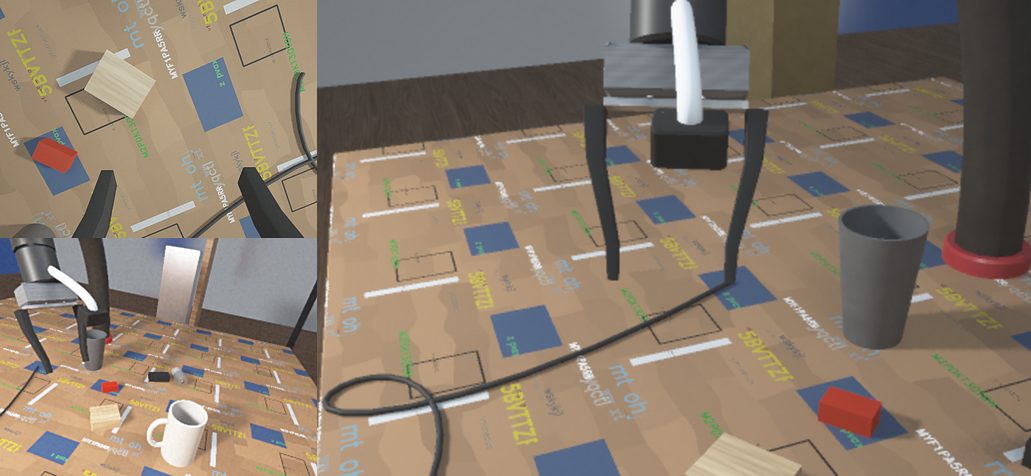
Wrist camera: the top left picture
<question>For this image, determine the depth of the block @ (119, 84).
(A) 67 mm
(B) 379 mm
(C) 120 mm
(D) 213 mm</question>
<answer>D</answer>
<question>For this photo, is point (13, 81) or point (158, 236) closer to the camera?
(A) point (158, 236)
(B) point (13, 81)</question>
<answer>B</answer>
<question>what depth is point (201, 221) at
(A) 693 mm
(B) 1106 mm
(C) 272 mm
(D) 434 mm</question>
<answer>C</answer>
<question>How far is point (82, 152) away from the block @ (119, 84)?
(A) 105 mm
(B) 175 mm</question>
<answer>A</answer>
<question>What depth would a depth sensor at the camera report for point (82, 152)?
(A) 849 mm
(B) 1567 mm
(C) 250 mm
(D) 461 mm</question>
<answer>C</answer>
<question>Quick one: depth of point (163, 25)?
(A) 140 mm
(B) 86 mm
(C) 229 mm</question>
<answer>C</answer>
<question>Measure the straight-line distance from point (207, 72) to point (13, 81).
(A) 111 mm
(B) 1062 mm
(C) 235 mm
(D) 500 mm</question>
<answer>C</answer>
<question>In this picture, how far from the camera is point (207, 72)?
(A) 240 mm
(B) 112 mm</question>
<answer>A</answer>
